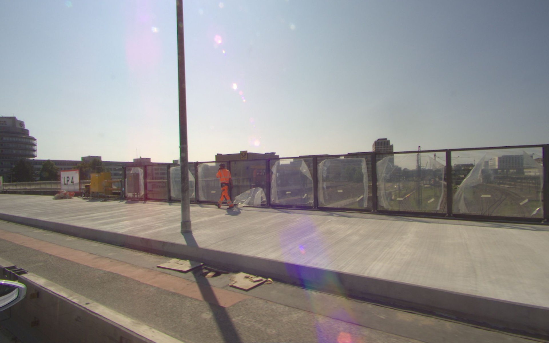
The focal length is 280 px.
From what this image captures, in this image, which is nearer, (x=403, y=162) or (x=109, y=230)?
(x=109, y=230)

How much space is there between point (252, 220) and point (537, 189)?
23.6ft

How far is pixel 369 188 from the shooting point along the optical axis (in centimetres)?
893

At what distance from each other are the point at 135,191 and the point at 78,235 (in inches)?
283

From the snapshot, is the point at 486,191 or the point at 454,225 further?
the point at 486,191

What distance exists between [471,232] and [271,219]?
15.6 ft

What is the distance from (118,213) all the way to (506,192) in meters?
12.0

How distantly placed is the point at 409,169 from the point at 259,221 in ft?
15.2

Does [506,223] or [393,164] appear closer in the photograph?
[506,223]

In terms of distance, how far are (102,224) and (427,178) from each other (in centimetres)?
946

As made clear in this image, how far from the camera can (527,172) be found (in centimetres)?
684

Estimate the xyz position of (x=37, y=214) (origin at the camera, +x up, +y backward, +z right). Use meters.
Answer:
(-1.38, -10.71, -9.08)

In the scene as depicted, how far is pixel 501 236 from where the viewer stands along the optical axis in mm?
5572

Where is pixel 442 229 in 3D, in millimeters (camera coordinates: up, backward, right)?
(-1146, -6280, 3743)

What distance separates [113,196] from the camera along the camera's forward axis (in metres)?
17.0

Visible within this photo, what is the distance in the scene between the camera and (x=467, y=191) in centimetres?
753

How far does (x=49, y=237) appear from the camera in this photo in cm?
774

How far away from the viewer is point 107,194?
17.1 meters

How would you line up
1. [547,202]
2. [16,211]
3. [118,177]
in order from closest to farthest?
[547,202] → [16,211] → [118,177]

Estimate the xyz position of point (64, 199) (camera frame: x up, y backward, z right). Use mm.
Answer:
(-1302, -16882, -12648)

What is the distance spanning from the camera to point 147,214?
9.79 meters

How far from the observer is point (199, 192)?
42.3ft

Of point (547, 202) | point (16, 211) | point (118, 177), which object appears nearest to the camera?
point (547, 202)
